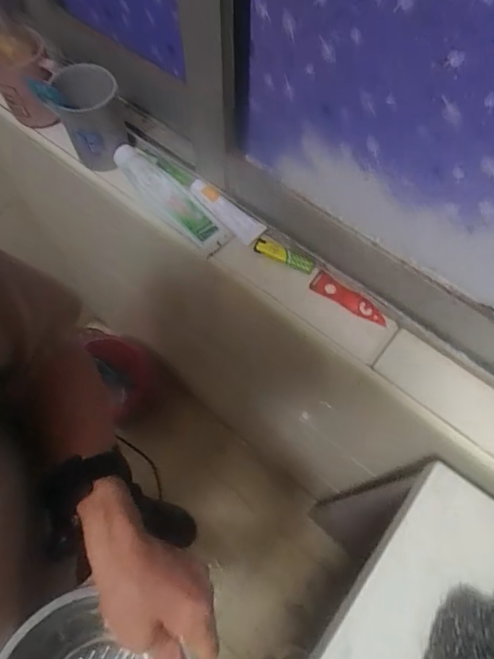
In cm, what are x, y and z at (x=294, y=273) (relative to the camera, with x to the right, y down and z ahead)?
(6.0, -7.1, 57.0)

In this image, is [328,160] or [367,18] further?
[328,160]

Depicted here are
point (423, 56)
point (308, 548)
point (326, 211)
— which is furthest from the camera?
point (308, 548)

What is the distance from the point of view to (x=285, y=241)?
0.575 meters

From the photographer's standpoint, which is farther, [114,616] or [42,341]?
[42,341]

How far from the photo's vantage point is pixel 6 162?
73.1 centimetres

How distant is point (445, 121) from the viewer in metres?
0.351

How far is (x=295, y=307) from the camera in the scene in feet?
1.857

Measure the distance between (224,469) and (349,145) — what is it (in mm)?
1051

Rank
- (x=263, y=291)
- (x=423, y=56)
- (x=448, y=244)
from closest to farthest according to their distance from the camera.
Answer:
(x=423, y=56) < (x=448, y=244) < (x=263, y=291)

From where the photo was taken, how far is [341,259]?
0.542 meters

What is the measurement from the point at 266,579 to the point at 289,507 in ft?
0.624

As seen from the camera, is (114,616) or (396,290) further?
(396,290)

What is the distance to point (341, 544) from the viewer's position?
4.017 ft

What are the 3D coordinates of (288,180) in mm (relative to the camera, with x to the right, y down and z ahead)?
(47, -167, 507)

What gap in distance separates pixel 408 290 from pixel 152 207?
341mm

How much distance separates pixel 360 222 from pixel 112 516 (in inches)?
14.50

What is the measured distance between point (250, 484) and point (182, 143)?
964mm

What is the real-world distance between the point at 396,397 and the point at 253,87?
0.367m

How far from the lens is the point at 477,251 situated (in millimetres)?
420

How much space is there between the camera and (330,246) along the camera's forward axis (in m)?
0.537

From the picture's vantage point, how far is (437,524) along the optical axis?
0.470 meters

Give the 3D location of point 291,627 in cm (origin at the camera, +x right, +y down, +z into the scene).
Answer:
(11.5, 77.3, 117.4)
